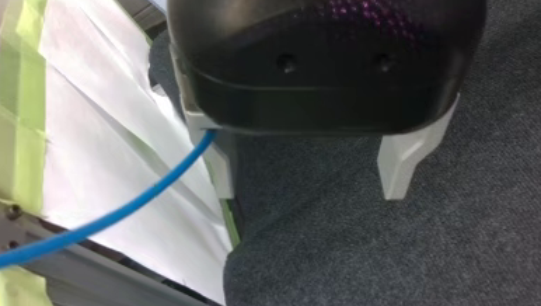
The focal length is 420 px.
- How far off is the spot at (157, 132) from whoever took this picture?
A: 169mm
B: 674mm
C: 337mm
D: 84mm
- B
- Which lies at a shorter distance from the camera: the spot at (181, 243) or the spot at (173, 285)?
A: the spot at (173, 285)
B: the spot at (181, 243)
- A
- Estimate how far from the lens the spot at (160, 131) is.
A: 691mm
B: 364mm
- A
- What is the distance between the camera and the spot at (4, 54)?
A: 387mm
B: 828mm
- A
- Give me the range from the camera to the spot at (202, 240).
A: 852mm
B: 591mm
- B
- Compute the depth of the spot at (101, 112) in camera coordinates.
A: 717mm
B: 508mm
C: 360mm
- B
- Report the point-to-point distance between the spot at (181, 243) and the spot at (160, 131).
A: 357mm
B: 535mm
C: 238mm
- C
